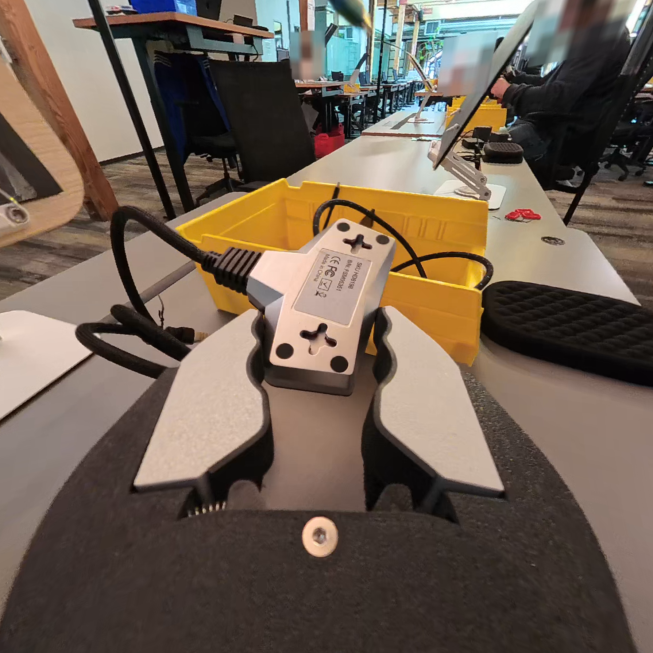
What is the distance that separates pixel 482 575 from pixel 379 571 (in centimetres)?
1.6

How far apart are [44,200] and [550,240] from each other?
67.2cm

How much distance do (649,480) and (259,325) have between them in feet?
0.939

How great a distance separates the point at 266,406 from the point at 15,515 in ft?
0.770

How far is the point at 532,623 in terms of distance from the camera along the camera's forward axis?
0.041 m

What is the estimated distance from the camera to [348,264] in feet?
0.474

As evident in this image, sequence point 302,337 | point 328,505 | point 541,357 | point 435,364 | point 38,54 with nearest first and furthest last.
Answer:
point 435,364, point 302,337, point 328,505, point 541,357, point 38,54

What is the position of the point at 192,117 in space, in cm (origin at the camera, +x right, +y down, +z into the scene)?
(-109.4, -169.9, 240.2)

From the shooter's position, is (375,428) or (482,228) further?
(482,228)

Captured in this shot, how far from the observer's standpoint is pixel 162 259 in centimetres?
46.0

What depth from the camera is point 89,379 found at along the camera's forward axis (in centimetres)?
27.2

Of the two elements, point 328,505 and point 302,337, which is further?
point 328,505

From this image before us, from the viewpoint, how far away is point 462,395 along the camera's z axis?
0.083m

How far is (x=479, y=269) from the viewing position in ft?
1.098

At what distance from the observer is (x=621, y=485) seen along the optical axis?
20.2cm

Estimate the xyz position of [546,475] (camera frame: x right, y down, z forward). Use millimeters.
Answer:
(47, 32, 63)

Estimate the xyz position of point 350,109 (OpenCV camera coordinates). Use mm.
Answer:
(403, -3620, 4956)

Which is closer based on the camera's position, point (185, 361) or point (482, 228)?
point (185, 361)

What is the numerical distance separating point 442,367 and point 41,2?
5787 millimetres

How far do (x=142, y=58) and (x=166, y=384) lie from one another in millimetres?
2683

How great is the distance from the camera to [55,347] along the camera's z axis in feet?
0.986

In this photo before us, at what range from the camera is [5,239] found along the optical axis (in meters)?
0.216

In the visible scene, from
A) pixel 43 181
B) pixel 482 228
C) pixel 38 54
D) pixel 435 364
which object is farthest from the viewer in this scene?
pixel 38 54
